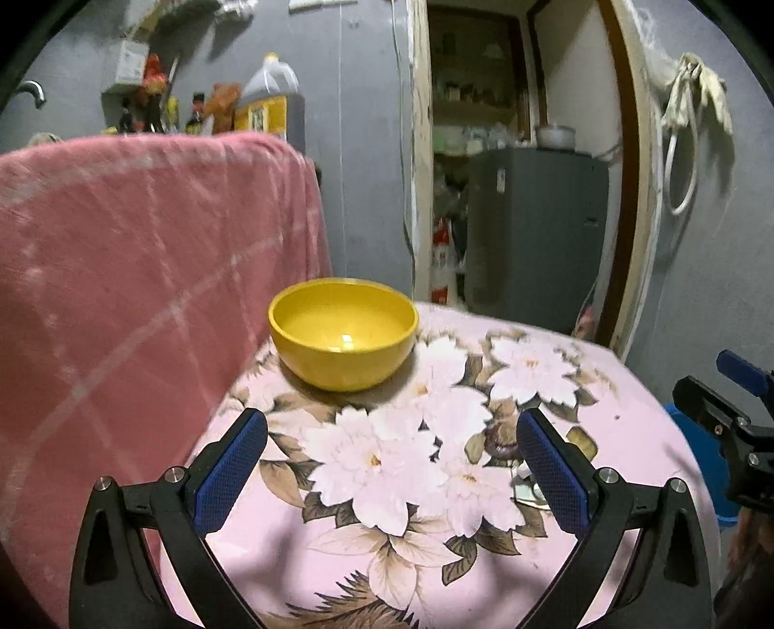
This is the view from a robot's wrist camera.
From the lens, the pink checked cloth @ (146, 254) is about 14 cm away.
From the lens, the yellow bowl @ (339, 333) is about 32 cm away.
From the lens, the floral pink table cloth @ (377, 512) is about 16 cm away.
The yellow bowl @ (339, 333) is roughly 12 cm across.
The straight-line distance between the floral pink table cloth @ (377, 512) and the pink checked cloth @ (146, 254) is 22 cm.
